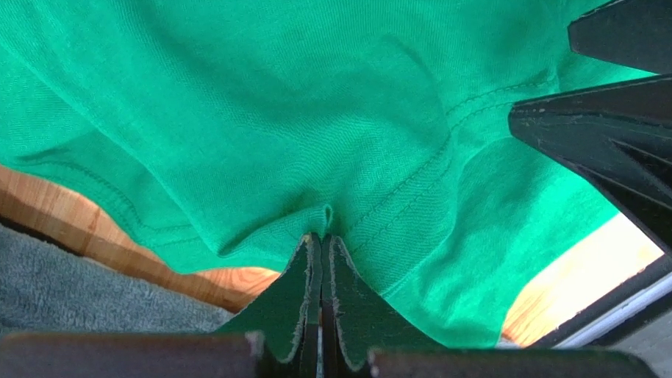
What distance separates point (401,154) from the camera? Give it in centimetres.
15.6 centimetres

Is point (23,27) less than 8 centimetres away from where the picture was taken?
no

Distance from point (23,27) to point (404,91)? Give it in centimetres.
12.2 centimetres

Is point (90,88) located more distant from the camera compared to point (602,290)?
no

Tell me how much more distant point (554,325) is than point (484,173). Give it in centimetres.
7.7 centimetres

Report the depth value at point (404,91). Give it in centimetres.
16.1 centimetres

